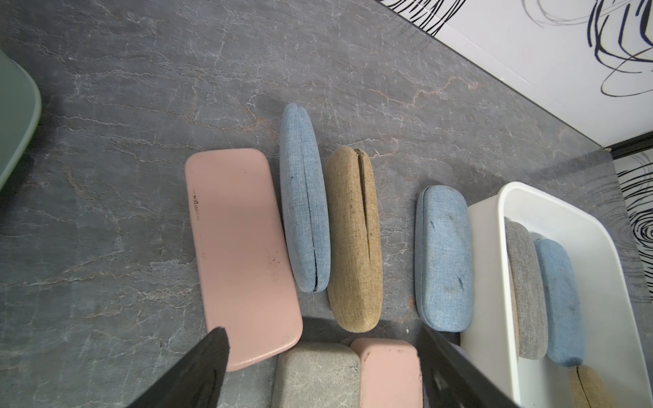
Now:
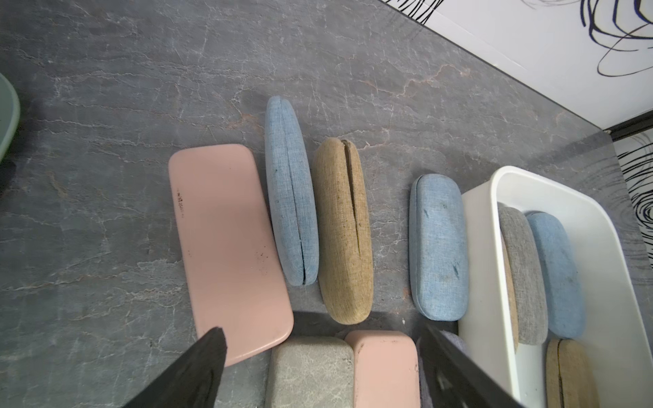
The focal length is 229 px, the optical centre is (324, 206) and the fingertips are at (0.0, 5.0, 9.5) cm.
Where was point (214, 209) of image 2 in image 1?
[229, 212]
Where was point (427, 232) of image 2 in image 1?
[433, 243]
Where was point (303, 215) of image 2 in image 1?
[317, 222]
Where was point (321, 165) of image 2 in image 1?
[334, 173]
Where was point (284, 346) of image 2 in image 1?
[293, 351]
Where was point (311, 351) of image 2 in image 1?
[319, 358]
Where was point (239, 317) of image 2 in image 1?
[251, 320]
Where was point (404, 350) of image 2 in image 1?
[408, 360]
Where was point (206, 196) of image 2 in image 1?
[221, 199]
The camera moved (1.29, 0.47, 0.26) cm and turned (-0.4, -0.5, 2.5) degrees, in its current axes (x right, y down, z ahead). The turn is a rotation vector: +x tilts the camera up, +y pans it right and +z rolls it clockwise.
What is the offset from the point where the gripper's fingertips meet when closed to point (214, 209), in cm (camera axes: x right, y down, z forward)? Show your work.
Match in image 1: (229, 212)
Lens distortion: small
Corrected for the turn = (229, 212) rotated by (0.4, 0.5, -2.5) degrees = (232, 214)
Shift in x = 232 - 214 = 18 px
Pixels from centre = 232 - 324 = -92 px
Depth = (focal length · move right - pixels from centre · move ahead) / shift = (229 · 1.29 - (-92) · 0.26) / 18 = (295.41 - (-23.92)) / 18 = 319.33 / 18 = 17.7 cm
Right of the camera = (x - centre x) · depth / focal length = (214 - 324) · 17.7 / 229 = -8.5 cm
Down from the camera = (y - centre y) · depth / focal length = (209 - 206) · 17.7 / 229 = 0.2 cm
Offset = (right, down, depth) - fingertips = (-8.5, 0.2, 17.7) - (0.0, 5.0, 9.5) = (-8.5, -4.8, 8.2) cm
Between the fingers? no
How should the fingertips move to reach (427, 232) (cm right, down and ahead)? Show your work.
Match in image 1: (433, 243)
Lens distortion: small
Corrected for the turn = (433, 243) rotated by (0.4, 0.5, -2.5) degrees = (437, 237)
Shift in x = 437 - 427 = 10 px
Pixels from centre = 437 - 324 = 113 px
Depth = (focal length · move right - pixels from centre · move ahead) / shift = (229 · 1.29 - 113 · 0.26) / 10 = (295.41 - 29.38) / 10 = 266.03 / 10 = 26.6 cm
Right of the camera ≈ 12.0 cm
Down from the camera ≈ 2.8 cm
Offset = (right, down, depth) - fingertips = (12.0, 2.8, 26.6) - (0.0, 5.0, 9.5) = (12.0, -2.2, 17.1) cm
Between the fingers? no
